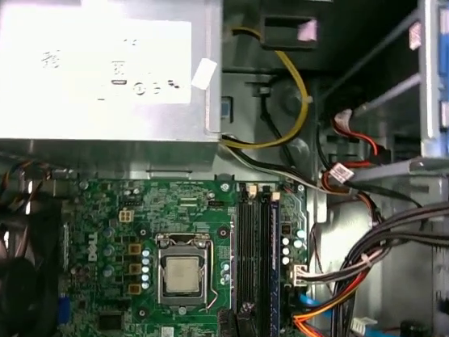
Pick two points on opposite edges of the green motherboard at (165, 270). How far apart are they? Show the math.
Actual span: about 21.1 cm
Opposite edges: (64, 270), (291, 270)
Span in pixels = 291 - 64 = 227 px
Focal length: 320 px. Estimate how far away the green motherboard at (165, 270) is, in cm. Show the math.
Depth = focal length * actual span / span in pixels = 320 * 21.1 / 227 = 29.7 cm
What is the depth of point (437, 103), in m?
0.164
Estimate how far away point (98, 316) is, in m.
0.295
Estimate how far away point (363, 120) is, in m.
0.258
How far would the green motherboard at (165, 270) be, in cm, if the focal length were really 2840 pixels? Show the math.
Depth = focal length * actual span / span in pixels = 2840 * 21.1 / 227 = 264.0 cm
